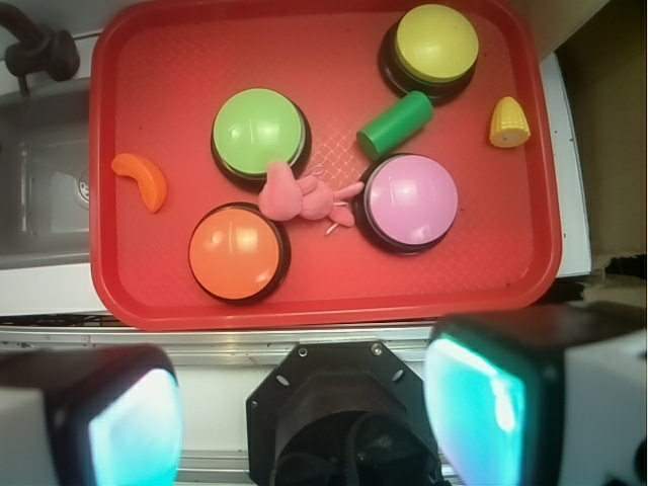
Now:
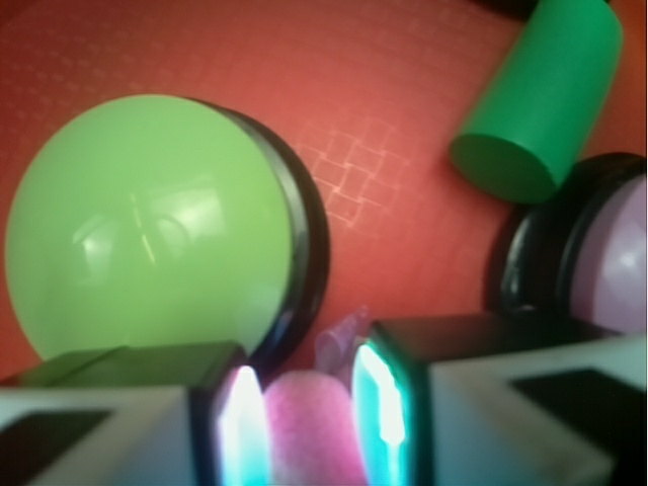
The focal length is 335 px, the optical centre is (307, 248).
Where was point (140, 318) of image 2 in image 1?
[245, 155]
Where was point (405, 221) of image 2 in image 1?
[336, 158]
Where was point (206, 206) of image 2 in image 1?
[274, 128]
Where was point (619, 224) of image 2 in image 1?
[388, 166]
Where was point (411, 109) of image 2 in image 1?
[352, 118]
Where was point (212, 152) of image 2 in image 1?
[278, 114]
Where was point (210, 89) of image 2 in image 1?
[279, 88]
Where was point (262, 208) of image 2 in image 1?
[288, 134]
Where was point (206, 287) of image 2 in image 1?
[266, 151]
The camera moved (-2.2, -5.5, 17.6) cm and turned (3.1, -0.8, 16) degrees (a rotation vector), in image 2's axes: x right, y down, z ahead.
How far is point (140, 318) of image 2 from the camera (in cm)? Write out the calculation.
Same point in image 1: (245, 155)
Lens distortion: small
With the camera's turn undone = (245, 155) rotated by (-3.1, 0.8, -16) degrees = (230, 194)
Parallax in y = 194 - 318 = -124 px
Pixels from centre = 194 - 248 = -54 px
Depth = (focal length * move down - pixels from centre * move ahead) / parallax = (335 * (-5.5) - (-54) * 17.6) / (-124) = (-1842.5 - (-950.4)) / (-124) = -892.1 / (-124) = 7.2 cm
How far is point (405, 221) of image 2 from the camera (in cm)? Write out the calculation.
Same point in image 1: (336, 158)
Lens distortion: small
With the camera's turn undone = (336, 158) rotated by (-3.1, 0.8, -16) degrees = (317, 172)
Parallax in x = 317 - 405 = -88 px
Pixels from centre = 317 - 307 = 10 px
Depth = (focal length * move right - pixels from centre * move ahead) / parallax = (335 * (-2.2) - 10 * 17.6) / (-88) = (-737 - 176) / (-88) = -913 / (-88) = 10.4 cm
